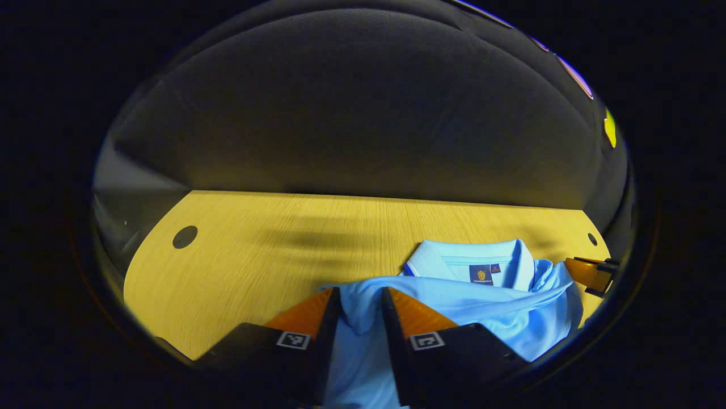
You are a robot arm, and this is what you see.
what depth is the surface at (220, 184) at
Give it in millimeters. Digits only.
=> 240
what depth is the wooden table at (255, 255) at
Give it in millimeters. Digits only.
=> 161
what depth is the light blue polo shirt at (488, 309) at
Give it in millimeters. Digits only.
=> 99
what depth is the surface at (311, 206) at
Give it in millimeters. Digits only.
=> 232
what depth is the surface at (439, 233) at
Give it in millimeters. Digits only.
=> 196
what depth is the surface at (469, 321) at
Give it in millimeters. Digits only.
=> 96
